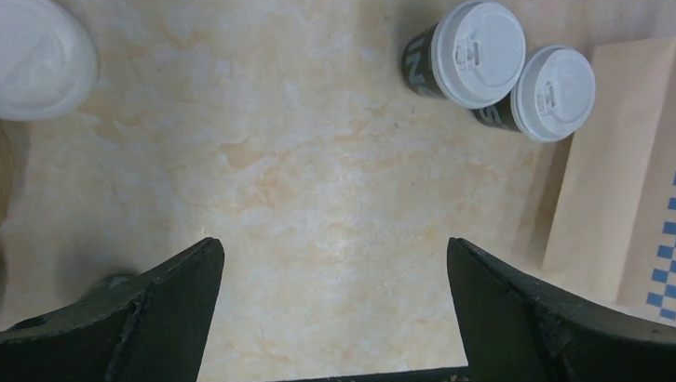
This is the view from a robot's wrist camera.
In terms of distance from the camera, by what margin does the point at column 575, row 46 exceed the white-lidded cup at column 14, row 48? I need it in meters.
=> 0.220 metres farther.
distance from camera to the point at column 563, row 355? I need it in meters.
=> Roughly 0.073 metres.
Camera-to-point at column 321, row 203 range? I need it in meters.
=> Its depth is about 0.420 metres.
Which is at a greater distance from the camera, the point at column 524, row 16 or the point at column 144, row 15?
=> The point at column 524, row 16 is further away.
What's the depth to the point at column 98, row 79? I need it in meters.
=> About 0.334 metres.
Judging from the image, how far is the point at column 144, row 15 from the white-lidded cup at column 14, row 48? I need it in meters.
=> Somewhere around 0.101 metres.
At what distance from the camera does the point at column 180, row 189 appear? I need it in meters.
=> About 0.371 metres.
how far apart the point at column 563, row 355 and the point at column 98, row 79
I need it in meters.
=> approx 0.377 metres
